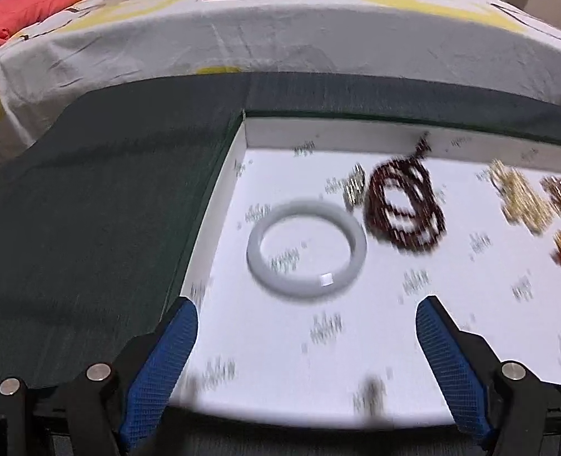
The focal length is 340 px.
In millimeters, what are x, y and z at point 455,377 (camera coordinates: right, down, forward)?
(46, 41, 76)

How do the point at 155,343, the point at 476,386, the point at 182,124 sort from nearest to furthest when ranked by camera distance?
the point at 476,386 < the point at 155,343 < the point at 182,124

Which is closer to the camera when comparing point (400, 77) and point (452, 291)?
point (452, 291)

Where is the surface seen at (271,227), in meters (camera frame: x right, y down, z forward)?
(-0.006, 0.000, 0.217)

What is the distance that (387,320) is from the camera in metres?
0.170

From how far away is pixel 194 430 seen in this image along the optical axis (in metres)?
0.138

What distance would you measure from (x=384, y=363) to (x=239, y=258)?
0.101m

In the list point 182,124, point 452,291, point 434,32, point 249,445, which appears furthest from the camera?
point 434,32

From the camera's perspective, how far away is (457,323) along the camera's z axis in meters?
0.163

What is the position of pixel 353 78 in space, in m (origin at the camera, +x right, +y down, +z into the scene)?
(0.087, -0.182, 0.383)

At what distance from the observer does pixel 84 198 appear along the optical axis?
24.9 centimetres

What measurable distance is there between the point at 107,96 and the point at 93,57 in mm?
121

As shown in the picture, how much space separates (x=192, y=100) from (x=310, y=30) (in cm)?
17.9

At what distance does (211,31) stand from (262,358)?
1.396ft

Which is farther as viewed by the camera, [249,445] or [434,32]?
[434,32]

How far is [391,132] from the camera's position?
0.245 meters

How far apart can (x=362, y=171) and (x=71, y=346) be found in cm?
23.0

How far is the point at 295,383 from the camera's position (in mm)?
151

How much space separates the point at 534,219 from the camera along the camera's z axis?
0.657ft

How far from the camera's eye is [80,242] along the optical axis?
21.8 cm

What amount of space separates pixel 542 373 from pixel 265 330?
157 millimetres

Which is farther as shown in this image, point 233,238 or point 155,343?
point 233,238

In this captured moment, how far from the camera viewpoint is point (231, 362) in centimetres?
16.0
